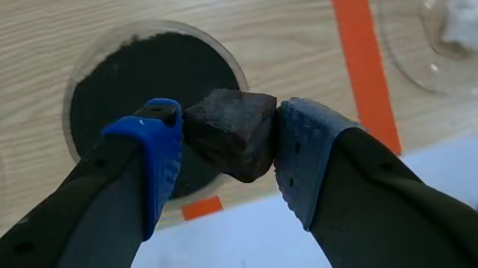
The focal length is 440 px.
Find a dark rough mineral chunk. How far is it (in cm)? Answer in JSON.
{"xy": [229, 128], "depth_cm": 13.4}
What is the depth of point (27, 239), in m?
0.079
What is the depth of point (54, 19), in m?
0.209
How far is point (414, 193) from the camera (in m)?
0.088
